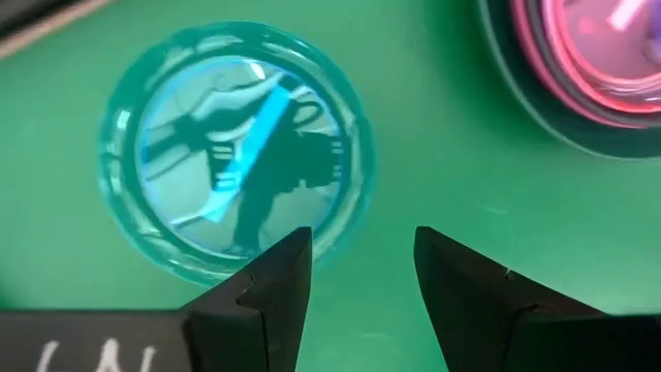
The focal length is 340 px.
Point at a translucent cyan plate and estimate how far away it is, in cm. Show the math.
Position in the image: (238, 156)
Opposite edges: (102, 179), (363, 118)
Size in pixels = √((363 - 102)² + (179 - 118)²) = 268 px
Actual size ≈ 15.9 cm
Distance from the camera = focal length × actual size / size in pixels = 340 × 15.9 / 268 = 20.2 cm
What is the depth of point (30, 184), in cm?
18.6
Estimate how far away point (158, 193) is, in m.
0.20
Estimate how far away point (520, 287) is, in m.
0.07
